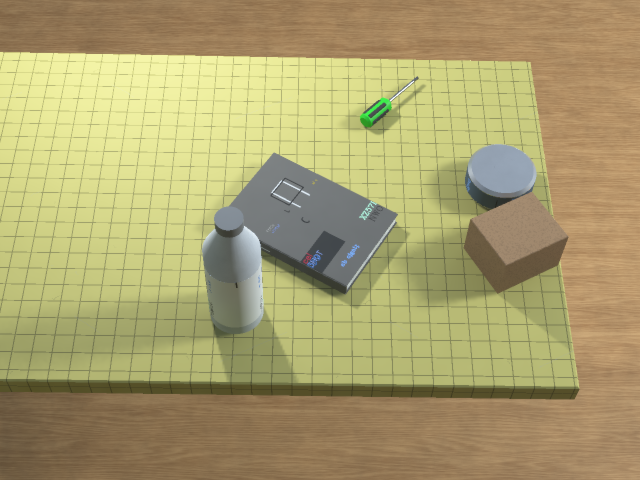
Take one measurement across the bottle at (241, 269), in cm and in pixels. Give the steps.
Real size ~ 5.9 cm
Edges: (205, 272), (261, 268)
Size in pixels = sqrt((261 - 205)**2 + (272 - 268)**2) = 56 px
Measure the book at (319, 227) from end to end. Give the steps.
Real size ~ 18.5 cm
Edges: (244, 187), (373, 255)
Size in pixels = sqrt((373 - 244)**2 + (255 - 187)**2) = 146 px
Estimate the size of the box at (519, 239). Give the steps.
Real size ~ 10.8 cm
Edges: (473, 261), (556, 222)
Size in pixels = sqrt((556 - 473)**2 + (261 - 222)**2) = 92 px
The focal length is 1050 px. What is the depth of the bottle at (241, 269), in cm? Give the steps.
Distance = focal length * real size / size in pixels = 1050 * 5.9 / 56 = 110.6 cm
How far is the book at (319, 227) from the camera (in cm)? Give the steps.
Distance = focal length * real size / size in pixels = 1050 * 18.5 / 146 = 133.0 cm
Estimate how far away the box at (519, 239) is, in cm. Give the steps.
Distance = focal length * real size / size in pixels = 1050 * 10.8 / 92 = 123.3 cm
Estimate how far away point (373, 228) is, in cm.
126.9
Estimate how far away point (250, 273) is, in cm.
111.3
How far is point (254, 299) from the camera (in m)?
1.16
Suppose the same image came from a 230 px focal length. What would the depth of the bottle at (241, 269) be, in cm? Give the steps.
Distance = focal length * real size / size in pixels = 230 * 5.9 / 56 = 24.2 cm
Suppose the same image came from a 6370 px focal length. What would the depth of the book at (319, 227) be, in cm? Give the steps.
Distance = focal length * real size / size in pixels = 6370 * 18.5 / 146 = 807.2 cm
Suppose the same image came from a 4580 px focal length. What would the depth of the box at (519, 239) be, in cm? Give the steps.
Distance = focal length * real size / size in pixels = 4580 * 10.8 / 92 = 537.7 cm
